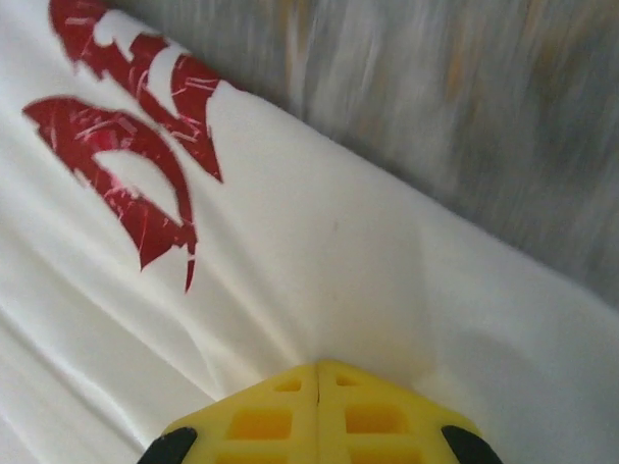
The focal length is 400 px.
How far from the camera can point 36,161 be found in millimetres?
114

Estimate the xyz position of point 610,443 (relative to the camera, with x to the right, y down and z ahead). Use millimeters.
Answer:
(54, 38, 70)

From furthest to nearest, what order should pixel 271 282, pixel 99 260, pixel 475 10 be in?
pixel 99 260, pixel 271 282, pixel 475 10

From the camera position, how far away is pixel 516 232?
0.229ft

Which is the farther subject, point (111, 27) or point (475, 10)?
point (111, 27)

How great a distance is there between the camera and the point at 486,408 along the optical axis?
7.8 centimetres

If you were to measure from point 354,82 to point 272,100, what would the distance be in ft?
0.06

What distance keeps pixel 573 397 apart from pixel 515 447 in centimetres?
1.5

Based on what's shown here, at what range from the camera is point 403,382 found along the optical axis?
86 mm

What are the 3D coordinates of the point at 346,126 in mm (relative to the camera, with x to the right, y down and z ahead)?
(7, -21, 79)

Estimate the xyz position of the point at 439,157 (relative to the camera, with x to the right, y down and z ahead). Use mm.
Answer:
(23, -14, 72)

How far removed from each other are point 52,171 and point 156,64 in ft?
0.16

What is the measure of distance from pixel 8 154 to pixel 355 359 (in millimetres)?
116

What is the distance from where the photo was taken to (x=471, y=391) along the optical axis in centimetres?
7.9

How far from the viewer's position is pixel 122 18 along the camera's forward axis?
0.10 metres

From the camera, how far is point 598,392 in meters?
0.07

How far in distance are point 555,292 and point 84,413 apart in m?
0.14

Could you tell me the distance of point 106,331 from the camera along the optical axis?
12.0cm

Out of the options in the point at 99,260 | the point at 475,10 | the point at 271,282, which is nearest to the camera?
the point at 475,10

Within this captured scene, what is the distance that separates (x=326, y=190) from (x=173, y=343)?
0.202 ft

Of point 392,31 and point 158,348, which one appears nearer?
point 392,31

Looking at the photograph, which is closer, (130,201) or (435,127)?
(435,127)

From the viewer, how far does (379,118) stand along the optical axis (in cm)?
7.5
